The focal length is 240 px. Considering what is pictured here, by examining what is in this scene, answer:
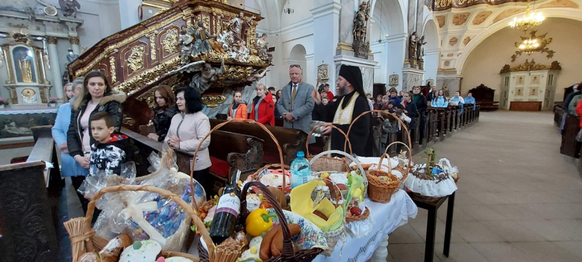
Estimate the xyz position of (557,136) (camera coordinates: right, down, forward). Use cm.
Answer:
(856, 19, 784)

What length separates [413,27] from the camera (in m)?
11.9

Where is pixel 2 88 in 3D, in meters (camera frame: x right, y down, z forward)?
(-9.46, -1.39, 7.99)

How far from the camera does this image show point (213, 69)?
512 cm

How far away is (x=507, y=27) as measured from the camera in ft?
60.7

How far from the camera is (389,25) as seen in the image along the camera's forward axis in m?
11.8

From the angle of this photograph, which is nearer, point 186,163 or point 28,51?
point 186,163

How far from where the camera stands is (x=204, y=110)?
629 centimetres

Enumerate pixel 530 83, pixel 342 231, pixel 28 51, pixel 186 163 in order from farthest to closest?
pixel 530 83 → pixel 28 51 → pixel 186 163 → pixel 342 231

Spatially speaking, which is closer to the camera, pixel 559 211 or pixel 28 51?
pixel 559 211

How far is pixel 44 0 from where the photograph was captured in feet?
27.6

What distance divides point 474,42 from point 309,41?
42.9ft

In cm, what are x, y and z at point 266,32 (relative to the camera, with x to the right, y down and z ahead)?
(-155, -612, 1514)

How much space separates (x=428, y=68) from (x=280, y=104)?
15115mm

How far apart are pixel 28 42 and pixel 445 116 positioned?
14059mm

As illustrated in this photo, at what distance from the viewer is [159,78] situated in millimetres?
5031

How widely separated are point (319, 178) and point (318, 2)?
27.4 feet

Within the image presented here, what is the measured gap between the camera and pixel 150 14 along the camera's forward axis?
7637 millimetres

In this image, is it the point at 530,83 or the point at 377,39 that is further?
the point at 530,83

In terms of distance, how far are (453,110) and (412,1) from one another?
614 cm

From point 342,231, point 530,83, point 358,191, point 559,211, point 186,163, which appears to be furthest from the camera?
point 530,83

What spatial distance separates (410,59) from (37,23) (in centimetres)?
1477

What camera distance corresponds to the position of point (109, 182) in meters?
1.19
